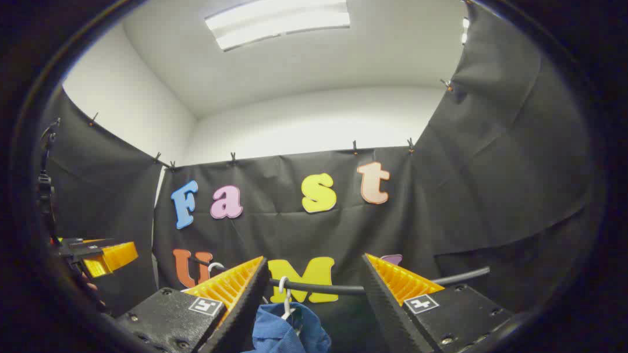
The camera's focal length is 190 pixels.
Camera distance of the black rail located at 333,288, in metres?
About 0.236 metres.
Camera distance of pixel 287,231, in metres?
About 0.919 metres.
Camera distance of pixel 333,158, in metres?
About 1.119 metres.
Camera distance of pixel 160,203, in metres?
About 0.817 metres.
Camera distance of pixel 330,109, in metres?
About 2.019 metres.
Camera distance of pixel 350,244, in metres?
About 0.855 metres.
